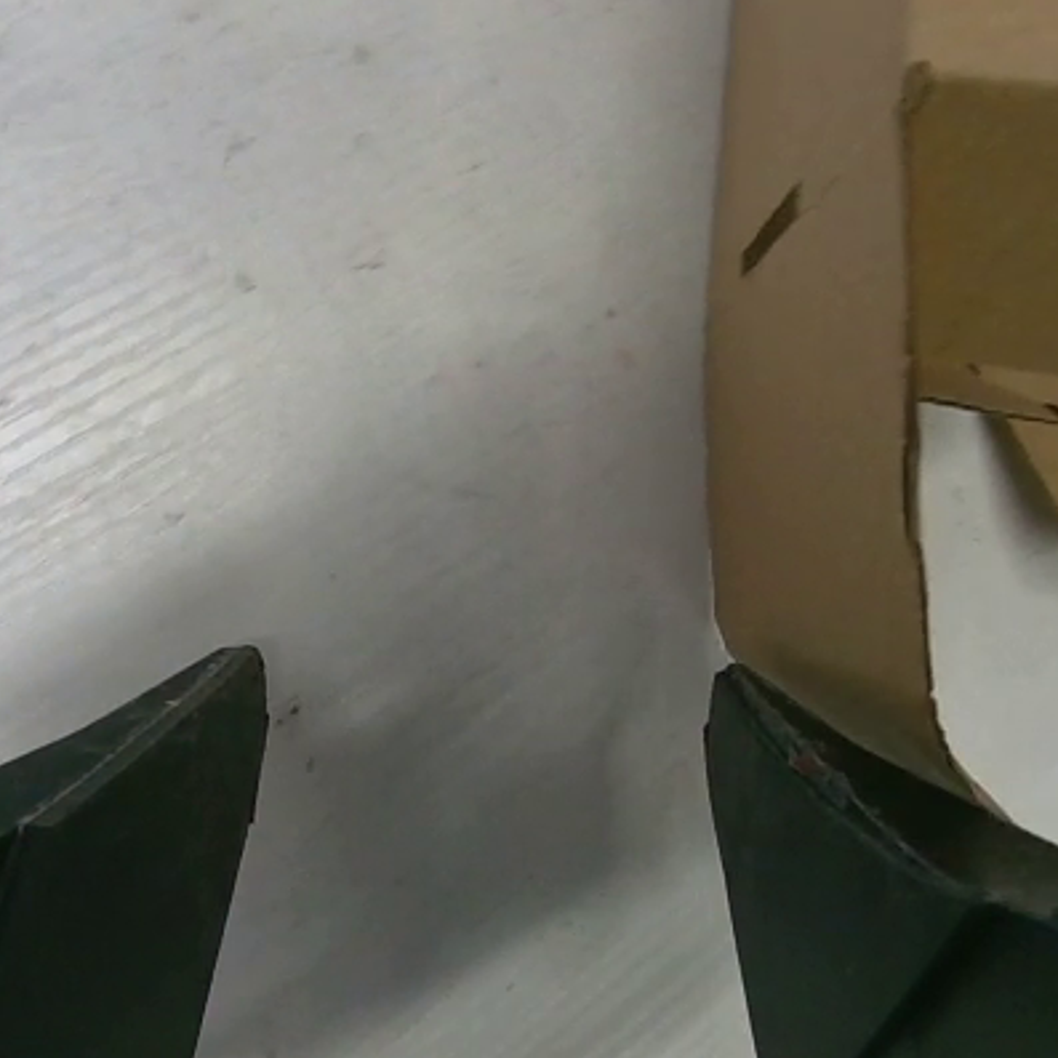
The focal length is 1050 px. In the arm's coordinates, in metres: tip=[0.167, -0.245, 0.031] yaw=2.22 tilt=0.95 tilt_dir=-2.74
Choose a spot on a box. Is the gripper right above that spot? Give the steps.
Box: at (1046, 177)
Spot straight below the gripper: (451, 671)
Offset right in the image ≈ 0.036 m
Offset up in the image ≈ 0.053 m
Image right, in the arm's axes = (cos(yaw), sin(yaw)) = (cos(2.22), sin(2.22)) = (-0.605, 0.797)
Image up, in the arm's axes = (-sin(yaw), cos(yaw)) = (-0.797, -0.605)
Move = offset right · image right + offset up · image up = 0.036 · (-0.605, 0.797) + 0.053 · (-0.797, -0.605) = (-0.064, -0.003) m
Goal = tip + move = (0.167, -0.245) + (-0.064, -0.003) = (0.103, -0.248) m
Length of the move = √((-0.064)² + (-0.003)²) = 0.064 m
Lined up (within 0.02 m)? 0.064 ≥ 0.02, so no
